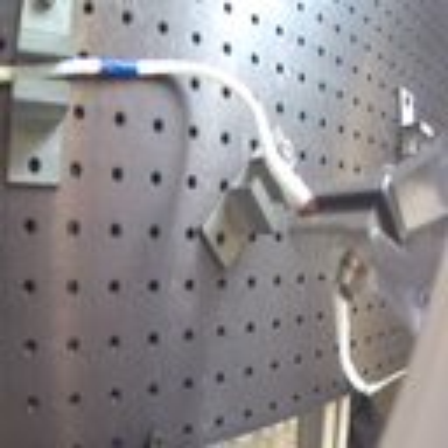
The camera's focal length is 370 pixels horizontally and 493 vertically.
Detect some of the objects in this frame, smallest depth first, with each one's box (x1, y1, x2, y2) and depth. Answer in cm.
gray bracket: [18, 0, 74, 60]; 16.3 cm
silver metal bracket: [7, 0, 74, 186]; 16.6 cm
gray bracket: [7, 80, 70, 186]; 16.6 cm
gray bracket: [203, 154, 284, 270]; 24.4 cm
silver metal bracket: [399, 88, 434, 158]; 36.6 cm

